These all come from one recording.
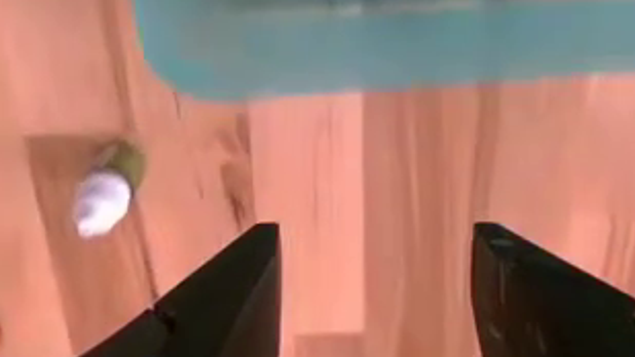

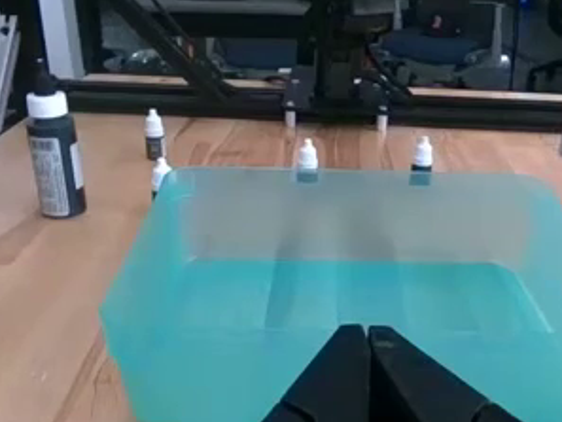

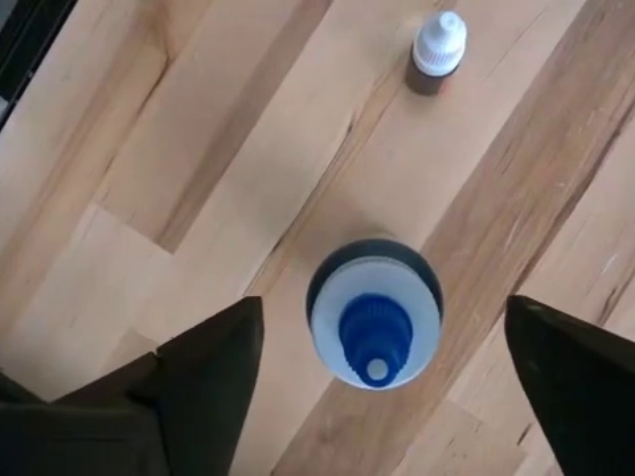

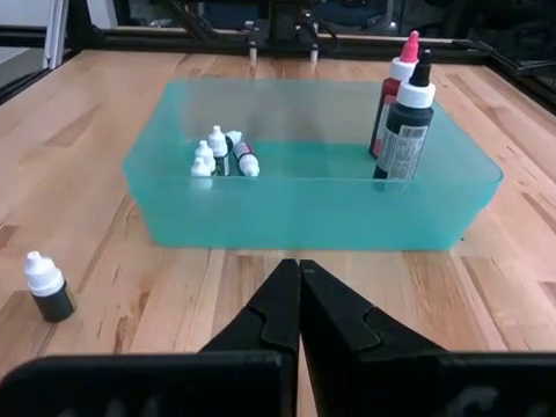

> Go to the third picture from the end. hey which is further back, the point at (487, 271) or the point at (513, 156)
The point at (513, 156)
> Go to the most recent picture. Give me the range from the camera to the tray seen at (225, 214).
Approx. 25.9 centimetres
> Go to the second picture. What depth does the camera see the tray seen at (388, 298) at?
Approx. 39.8 centimetres
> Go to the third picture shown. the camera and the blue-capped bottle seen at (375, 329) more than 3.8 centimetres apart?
Yes
